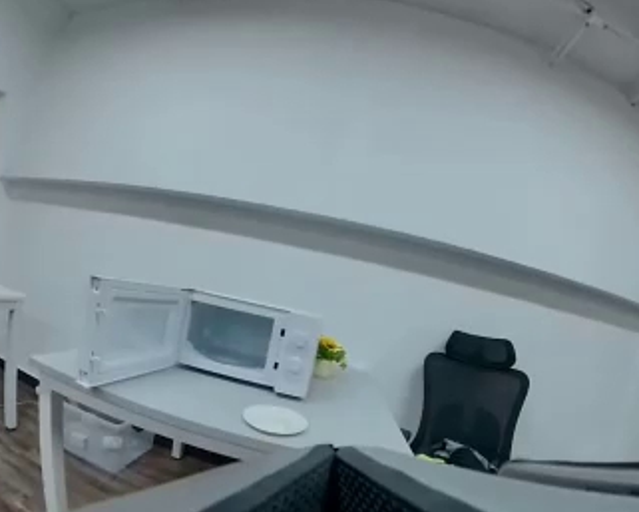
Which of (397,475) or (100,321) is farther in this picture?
(100,321)

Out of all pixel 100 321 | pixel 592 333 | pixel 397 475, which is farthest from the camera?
pixel 592 333

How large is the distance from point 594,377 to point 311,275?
6.227 feet

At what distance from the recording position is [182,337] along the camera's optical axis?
89.2 centimetres

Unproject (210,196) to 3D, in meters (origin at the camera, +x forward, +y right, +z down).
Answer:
(1.586, -0.584, -0.329)

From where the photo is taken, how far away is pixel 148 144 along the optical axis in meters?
1.663

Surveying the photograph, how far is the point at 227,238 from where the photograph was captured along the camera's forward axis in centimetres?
167.8

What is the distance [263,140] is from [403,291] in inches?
43.55

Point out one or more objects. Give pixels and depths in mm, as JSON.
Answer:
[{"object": "microwave", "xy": [229, 337], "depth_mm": 1156}]

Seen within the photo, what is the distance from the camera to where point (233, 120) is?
1640mm

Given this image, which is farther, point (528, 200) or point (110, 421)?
point (528, 200)

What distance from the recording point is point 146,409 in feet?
1.838

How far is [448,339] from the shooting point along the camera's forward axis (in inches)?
55.58

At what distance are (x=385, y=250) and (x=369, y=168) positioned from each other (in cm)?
43.8

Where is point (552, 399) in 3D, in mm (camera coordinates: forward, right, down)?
(1374, 1400, 817)

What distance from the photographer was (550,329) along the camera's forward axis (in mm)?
1457

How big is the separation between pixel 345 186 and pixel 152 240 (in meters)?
1.172

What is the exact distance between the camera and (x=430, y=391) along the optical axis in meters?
1.283
